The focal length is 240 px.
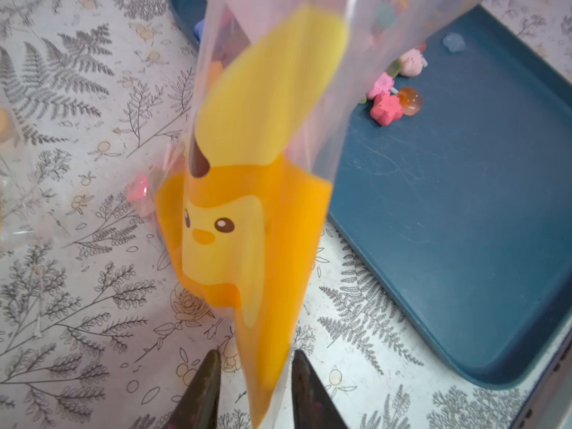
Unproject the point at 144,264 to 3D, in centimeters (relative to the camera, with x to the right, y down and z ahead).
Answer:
(-9.0, 3.0, 14.2)

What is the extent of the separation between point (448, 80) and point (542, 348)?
7.87 inches

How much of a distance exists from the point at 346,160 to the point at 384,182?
0.032 m

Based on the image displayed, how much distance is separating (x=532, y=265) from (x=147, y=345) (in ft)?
0.872

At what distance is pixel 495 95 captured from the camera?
0.240 meters

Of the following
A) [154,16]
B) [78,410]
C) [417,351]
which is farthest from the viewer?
[154,16]

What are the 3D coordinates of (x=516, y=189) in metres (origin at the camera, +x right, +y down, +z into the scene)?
(0.179, -0.018, 0.212)

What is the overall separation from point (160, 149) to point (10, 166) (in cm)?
9.9

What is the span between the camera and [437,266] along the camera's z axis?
0.583ft

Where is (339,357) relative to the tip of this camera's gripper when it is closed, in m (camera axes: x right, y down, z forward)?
(0.043, 0.028, 0.055)

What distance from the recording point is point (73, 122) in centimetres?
16.1

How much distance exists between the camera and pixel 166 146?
169 mm

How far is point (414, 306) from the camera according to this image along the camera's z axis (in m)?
0.166

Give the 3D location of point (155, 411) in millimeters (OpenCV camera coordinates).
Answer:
(-72, 101, 121)

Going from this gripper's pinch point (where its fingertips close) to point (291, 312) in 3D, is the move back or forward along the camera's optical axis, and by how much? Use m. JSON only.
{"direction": "back", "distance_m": 0.019}

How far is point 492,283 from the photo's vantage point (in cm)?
18.2

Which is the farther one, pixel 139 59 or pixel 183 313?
pixel 139 59

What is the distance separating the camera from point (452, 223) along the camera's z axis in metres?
0.191

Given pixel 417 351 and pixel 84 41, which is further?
pixel 84 41

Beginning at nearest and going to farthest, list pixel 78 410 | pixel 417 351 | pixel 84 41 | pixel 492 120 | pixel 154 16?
pixel 78 410 → pixel 417 351 → pixel 84 41 → pixel 154 16 → pixel 492 120

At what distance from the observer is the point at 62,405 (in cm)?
11.2

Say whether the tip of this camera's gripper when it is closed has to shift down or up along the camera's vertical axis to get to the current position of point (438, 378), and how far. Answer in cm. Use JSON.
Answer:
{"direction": "down", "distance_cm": 4.1}

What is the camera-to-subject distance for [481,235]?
192mm

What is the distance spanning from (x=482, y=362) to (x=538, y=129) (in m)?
0.196

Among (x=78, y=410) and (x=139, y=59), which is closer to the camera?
(x=78, y=410)

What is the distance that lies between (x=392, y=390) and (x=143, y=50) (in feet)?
0.966

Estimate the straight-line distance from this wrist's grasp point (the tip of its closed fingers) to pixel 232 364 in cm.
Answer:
5.3
